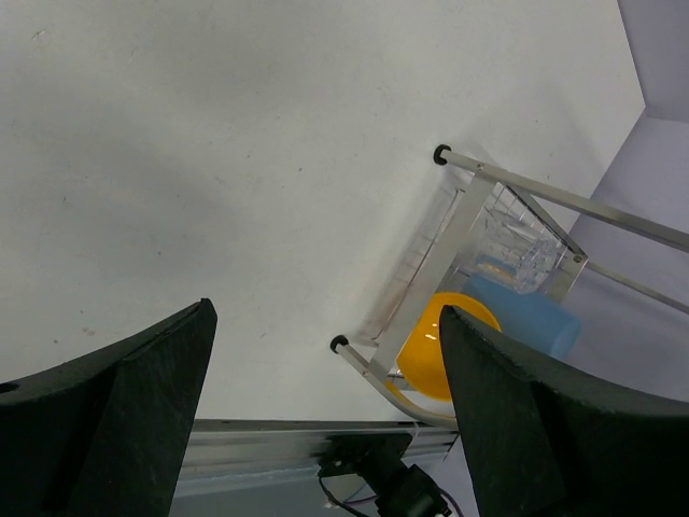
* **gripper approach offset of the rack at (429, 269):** 21.7cm.
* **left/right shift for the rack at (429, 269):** Right 10.0cm.
